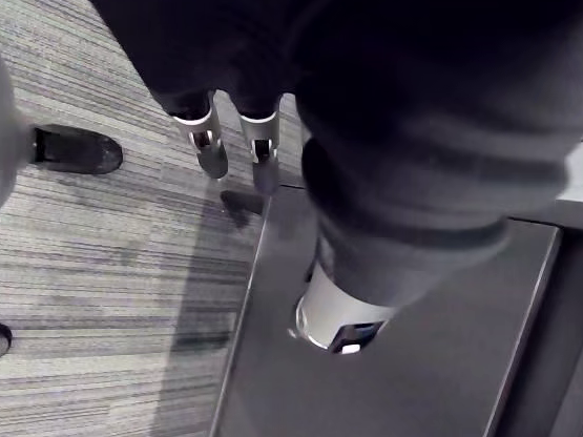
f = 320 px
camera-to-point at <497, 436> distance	179 millimetres
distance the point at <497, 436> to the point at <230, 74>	237 millimetres
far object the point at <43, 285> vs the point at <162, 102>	The point at <43, 285>
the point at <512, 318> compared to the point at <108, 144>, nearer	The point at <512, 318>
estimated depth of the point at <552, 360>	166 millimetres
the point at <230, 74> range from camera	75 millimetres
